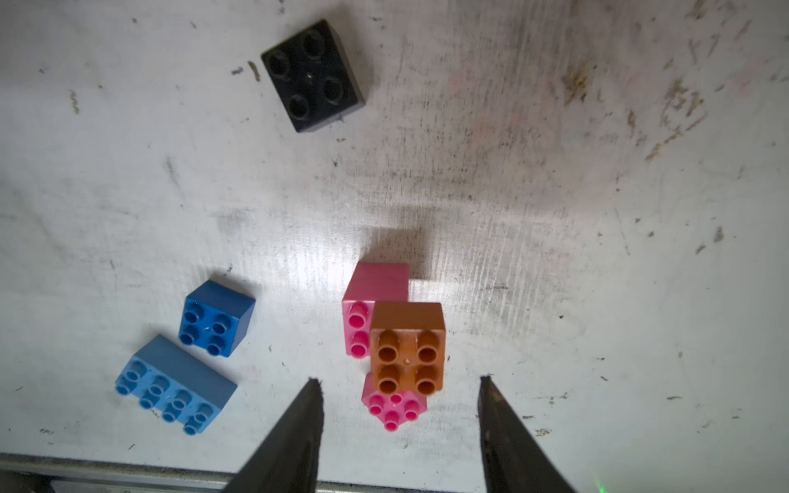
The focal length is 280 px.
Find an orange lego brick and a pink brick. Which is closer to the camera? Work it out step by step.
Orange lego brick: pixel (407, 325), depth ≈ 11.4 cm
Pink brick: pixel (398, 408), depth ≈ 17.9 cm
Depths: 11.4 < 17.9
Closer: orange lego brick
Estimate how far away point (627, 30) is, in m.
0.128
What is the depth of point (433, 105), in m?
0.139
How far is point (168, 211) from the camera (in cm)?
15.9
